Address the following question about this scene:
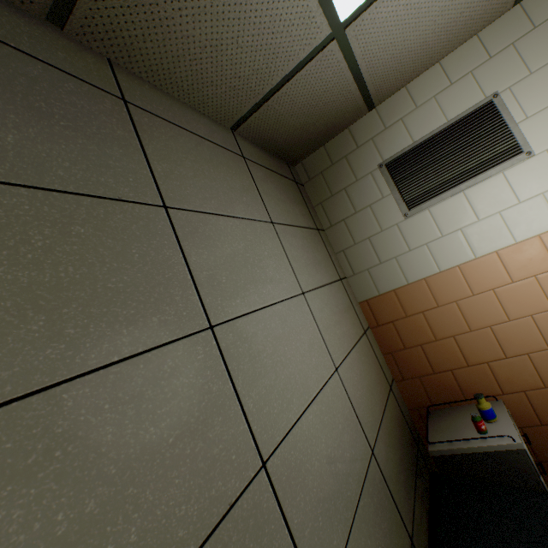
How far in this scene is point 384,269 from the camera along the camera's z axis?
2.38m

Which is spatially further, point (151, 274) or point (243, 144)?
point (243, 144)

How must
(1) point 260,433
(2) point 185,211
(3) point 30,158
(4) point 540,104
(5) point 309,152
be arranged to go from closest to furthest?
(3) point 30,158
(1) point 260,433
(2) point 185,211
(4) point 540,104
(5) point 309,152

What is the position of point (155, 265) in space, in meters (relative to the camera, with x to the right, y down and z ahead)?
(-0.39, -0.03, 0.90)

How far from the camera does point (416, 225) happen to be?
2.22m

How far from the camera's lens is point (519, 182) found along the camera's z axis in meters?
1.89

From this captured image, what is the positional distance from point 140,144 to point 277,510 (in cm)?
139

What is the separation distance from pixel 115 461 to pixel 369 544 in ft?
4.02

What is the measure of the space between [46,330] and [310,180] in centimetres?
243

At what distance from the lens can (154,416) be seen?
2.30 ft

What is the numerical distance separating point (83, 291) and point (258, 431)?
0.71 meters

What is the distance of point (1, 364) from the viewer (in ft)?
1.71

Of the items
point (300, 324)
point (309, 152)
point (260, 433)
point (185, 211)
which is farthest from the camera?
point (309, 152)

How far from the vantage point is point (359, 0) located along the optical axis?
1.33 metres

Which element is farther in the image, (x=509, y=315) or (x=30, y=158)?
(x=509, y=315)

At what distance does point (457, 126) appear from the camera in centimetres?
203

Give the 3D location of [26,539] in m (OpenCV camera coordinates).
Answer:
(-0.41, 0.44, 0.46)

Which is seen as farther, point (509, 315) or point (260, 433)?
point (509, 315)

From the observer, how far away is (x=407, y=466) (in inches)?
73.2

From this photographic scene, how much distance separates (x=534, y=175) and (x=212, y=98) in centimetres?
215

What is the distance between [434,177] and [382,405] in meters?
1.76

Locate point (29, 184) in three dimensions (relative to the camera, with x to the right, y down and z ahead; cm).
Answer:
(-62, -23, 69)

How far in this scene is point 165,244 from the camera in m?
0.97
